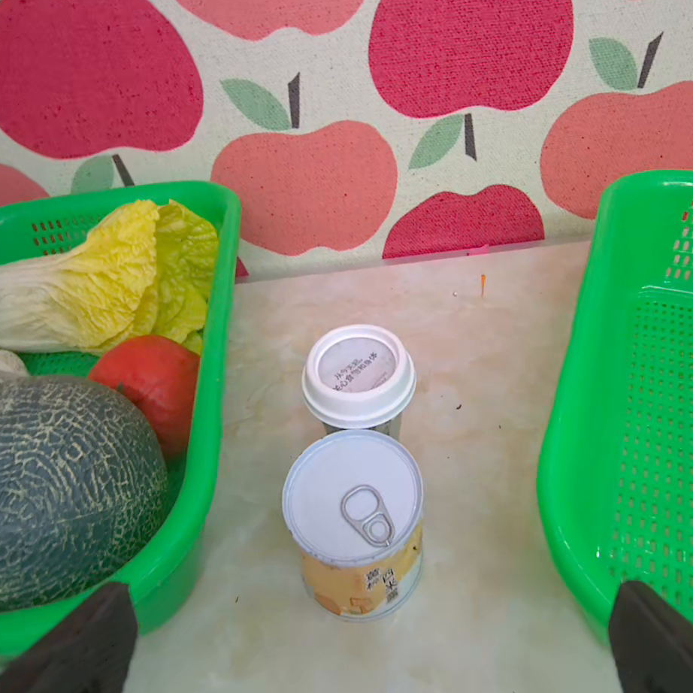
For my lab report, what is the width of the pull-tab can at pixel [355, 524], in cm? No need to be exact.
7 centimetres
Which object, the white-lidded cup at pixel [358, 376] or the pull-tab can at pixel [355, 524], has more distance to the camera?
the white-lidded cup
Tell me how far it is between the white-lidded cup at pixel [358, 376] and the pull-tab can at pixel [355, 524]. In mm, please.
85 millimetres
